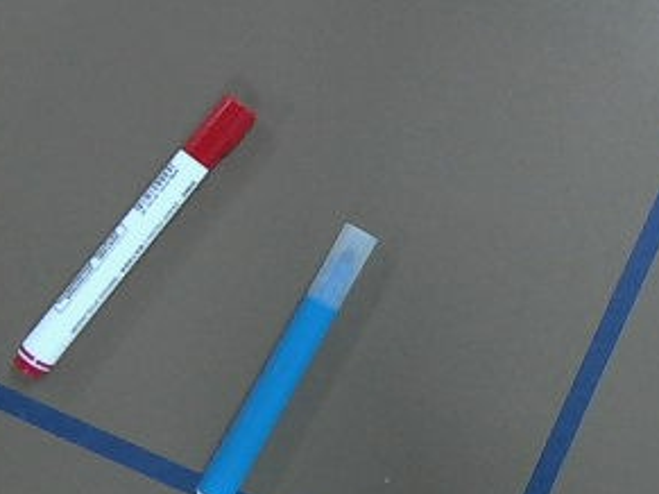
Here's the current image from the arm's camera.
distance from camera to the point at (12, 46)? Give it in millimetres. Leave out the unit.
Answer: 476
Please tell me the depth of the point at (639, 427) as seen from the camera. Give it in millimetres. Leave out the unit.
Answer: 441
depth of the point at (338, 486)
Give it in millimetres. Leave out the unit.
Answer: 454
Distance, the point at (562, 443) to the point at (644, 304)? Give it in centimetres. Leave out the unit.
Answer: 7.0
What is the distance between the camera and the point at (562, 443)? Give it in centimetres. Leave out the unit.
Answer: 44.4
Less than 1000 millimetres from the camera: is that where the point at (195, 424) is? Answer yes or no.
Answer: yes
